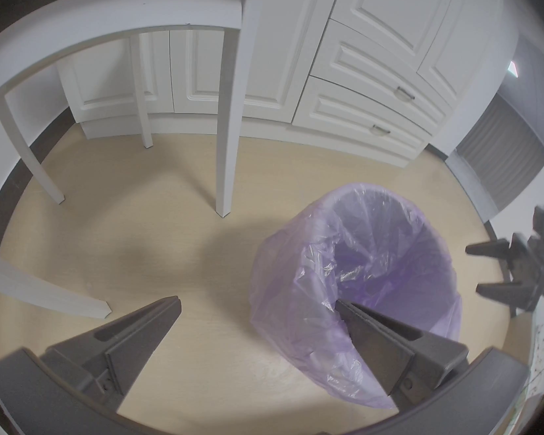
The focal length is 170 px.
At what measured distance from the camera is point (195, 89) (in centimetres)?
40.3

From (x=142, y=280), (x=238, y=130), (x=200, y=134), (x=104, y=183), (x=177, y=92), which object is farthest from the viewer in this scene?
(x=200, y=134)

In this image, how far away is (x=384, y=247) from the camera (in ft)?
0.75

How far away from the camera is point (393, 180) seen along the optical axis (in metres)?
0.74

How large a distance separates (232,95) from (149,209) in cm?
32.7

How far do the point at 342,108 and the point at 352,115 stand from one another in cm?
5.8

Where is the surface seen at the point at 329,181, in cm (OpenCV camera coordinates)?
(20.0, -12.5, 57.6)

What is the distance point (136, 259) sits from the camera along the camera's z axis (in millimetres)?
280

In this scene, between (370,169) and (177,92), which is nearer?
(177,92)

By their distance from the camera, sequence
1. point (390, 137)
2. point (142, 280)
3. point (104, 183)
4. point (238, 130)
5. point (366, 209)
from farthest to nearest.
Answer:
1. point (390, 137)
2. point (104, 183)
3. point (142, 280)
4. point (238, 130)
5. point (366, 209)

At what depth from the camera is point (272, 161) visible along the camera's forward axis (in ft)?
1.82

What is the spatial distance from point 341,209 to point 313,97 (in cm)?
49.9

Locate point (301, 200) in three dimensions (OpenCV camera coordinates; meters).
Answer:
(0.086, -0.049, 0.489)

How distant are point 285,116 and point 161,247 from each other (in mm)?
549

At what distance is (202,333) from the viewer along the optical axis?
25.1cm

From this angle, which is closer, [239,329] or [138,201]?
[239,329]

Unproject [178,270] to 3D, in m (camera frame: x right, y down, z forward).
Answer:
(-0.182, 0.105, 0.299)

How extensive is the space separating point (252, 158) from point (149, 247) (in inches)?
15.86

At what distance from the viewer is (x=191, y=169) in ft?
1.47

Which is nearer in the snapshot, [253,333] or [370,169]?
[253,333]

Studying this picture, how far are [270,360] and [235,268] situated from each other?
0.19 metres

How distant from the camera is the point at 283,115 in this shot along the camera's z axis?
0.54 m

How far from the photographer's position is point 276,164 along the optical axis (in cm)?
55.2
